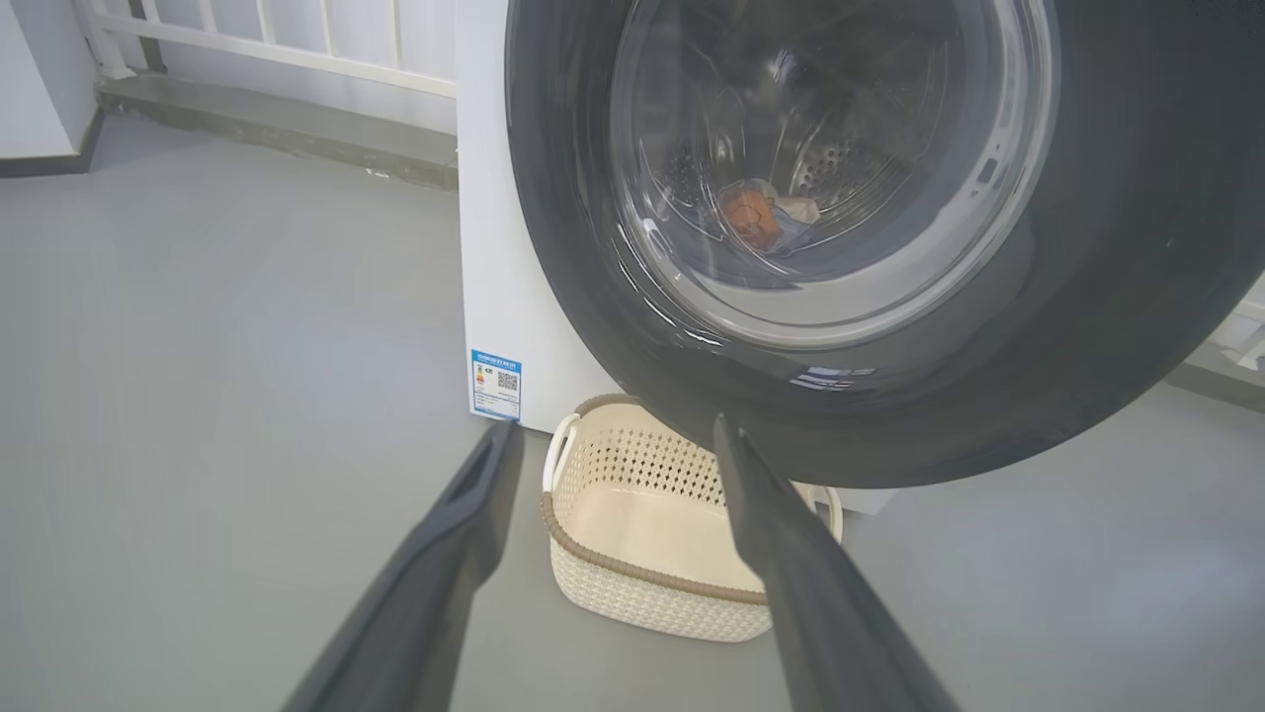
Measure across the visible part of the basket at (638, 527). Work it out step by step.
Physical span: about 24.3 cm
Edge pixels: (591, 401), (679, 635)
Apparent span = sqrt((679 - 591)^2 + (635 - 401)^2) = 250 px
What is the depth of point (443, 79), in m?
1.078
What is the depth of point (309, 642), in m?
0.406
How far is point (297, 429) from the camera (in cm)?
58.2
